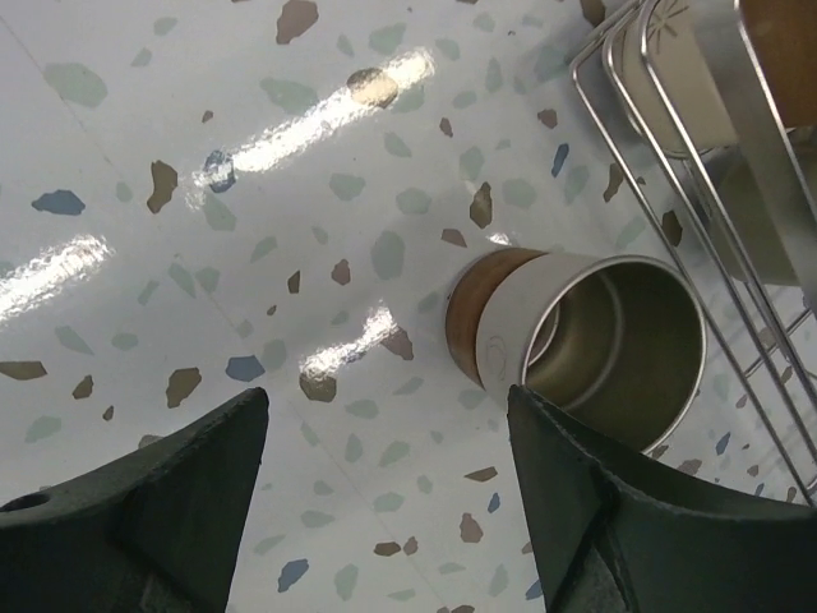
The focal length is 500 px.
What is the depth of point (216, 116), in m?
0.189
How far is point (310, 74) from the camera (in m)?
0.197
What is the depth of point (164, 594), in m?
0.084
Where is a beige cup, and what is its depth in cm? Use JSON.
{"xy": [603, 335], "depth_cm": 22.3}
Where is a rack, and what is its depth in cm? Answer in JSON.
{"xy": [764, 143], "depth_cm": 13.8}
